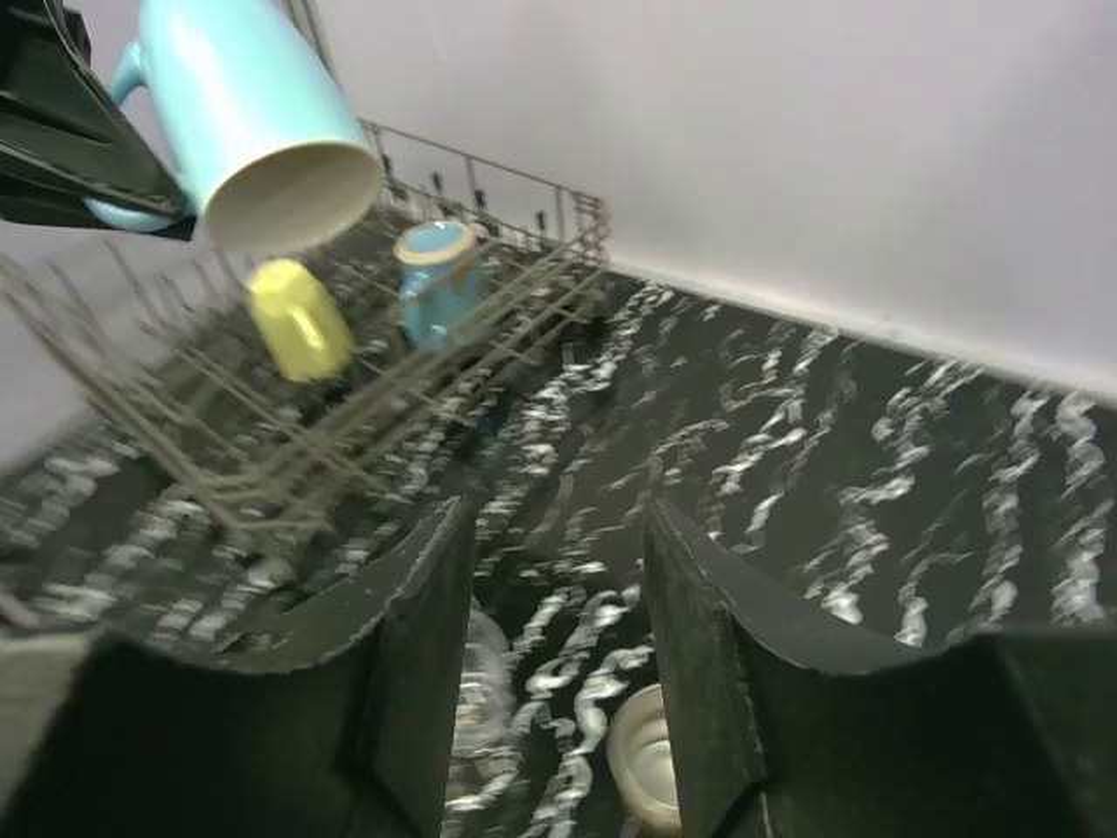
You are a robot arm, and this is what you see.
What are the camera-frame x, y, z coordinates of the yellow cup, in mm? The axes are x right, y down, z forward. (-269, -110, 693)
Write the position of the teal mug relative to the camera as x, y, z, in mm, using the axes x right, y down, z forward. (-131, -153, 699)
Hey, could you tell me where the tumbler sits relative to the gripper camera? Give me x, y, z in mm, with the axes defined as x right, y down, z forward. (-71, 203, 536)
